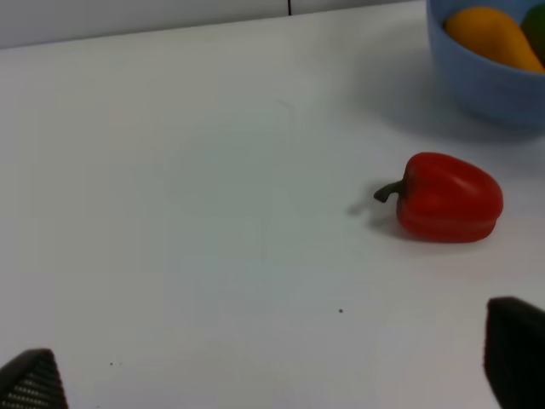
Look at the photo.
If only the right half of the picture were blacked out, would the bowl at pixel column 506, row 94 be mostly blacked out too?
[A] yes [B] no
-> A
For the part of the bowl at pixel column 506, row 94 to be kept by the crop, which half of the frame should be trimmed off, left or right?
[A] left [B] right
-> A
